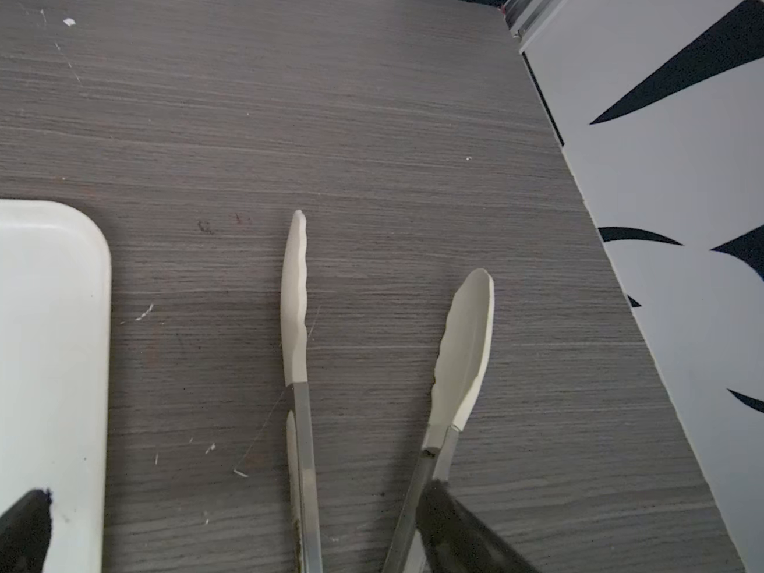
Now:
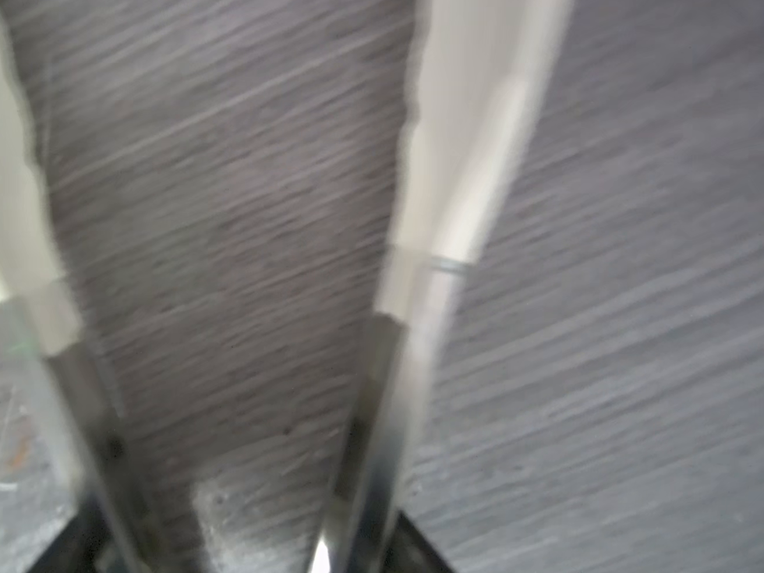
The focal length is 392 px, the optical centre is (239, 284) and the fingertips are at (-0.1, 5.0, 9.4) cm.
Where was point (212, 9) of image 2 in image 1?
[379, 316]
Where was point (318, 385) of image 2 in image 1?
[398, 476]
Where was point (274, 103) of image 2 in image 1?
[395, 354]
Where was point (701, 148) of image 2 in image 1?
[542, 431]
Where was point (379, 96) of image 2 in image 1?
[430, 367]
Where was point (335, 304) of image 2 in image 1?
[408, 440]
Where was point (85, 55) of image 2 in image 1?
[332, 310]
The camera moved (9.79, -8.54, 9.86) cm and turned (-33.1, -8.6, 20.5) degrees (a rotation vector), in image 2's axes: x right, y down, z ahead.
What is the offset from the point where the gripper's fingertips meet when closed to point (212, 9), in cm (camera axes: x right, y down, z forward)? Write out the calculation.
Match in image 1: (379, 316)
Lens distortion: small
With the camera's turn undone = (379, 316) rotated by (33.1, 8.6, -20.5) degrees = (439, -14)
Parallax in x = 439 - 212 = 227 px
Pixels from centre = 439 - 239 = 200 px
Depth = (focal length * move right - pixels from centre * move ahead) / parallax = (392 * 9.79 - 200 * 9.86) / 227 = (3837.68 - 1972) / 227 = 1865.68 / 227 = 8.2 cm
Right of the camera: about -0.5 cm
Down from the camera: about -5.4 cm
Offset = (right, down, depth) - fingertips = (-0.5, -5.4, 8.2) - (-0.1, 5.0, 9.4) = (-0.4, -10.4, -1.2) cm
Is that point where the fingertips would close? no
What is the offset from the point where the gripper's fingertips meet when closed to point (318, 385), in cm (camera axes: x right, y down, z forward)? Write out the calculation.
Match in image 1: (398, 476)
Lens distortion: small, but non-square pixels can throw off triangulation
Depth: about 9.3 cm
Right of the camera: about 1.9 cm
Down from the camera: about 2.2 cm
Offset = (right, down, depth) - fingertips = (1.9, 2.2, 9.3) - (-0.1, 5.0, 9.4) = (2.0, -2.8, -0.1) cm
Is that point where the fingertips would close? no
